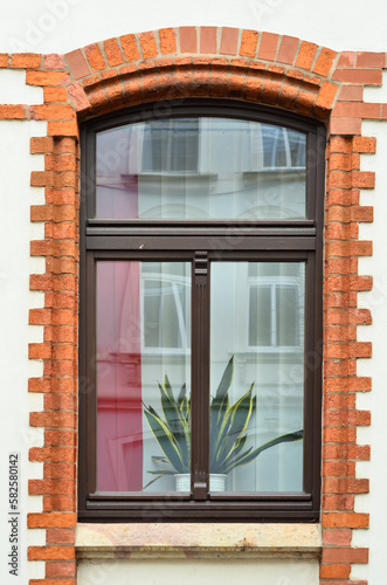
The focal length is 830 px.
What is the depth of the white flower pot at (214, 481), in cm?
502.3
